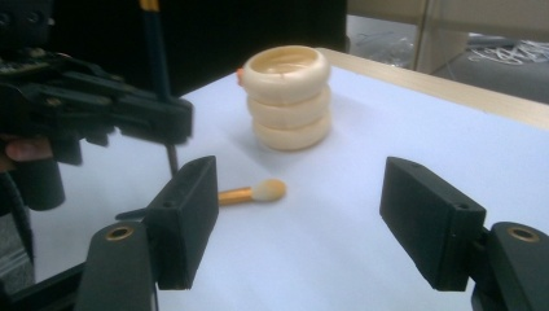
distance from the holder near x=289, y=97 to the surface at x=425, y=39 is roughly 1.604 metres
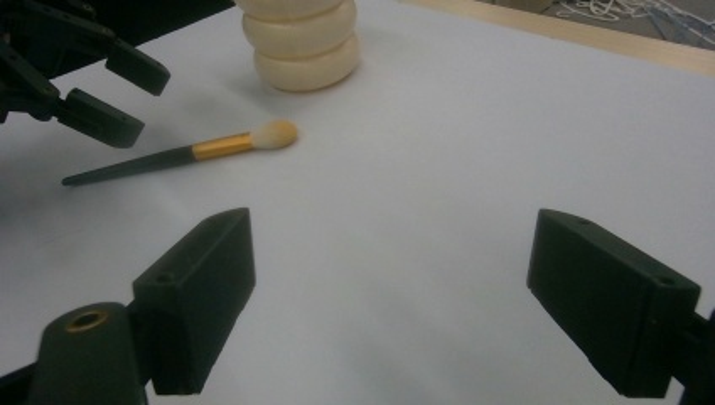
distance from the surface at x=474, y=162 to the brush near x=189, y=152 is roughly 0.213 metres
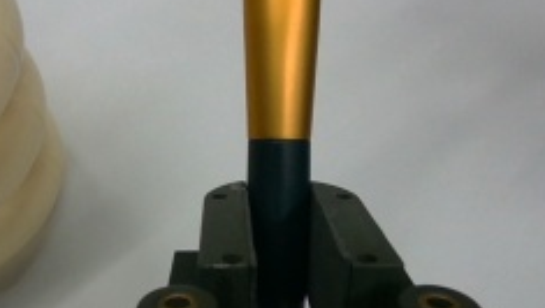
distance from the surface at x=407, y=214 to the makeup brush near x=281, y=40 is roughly 0.165 metres
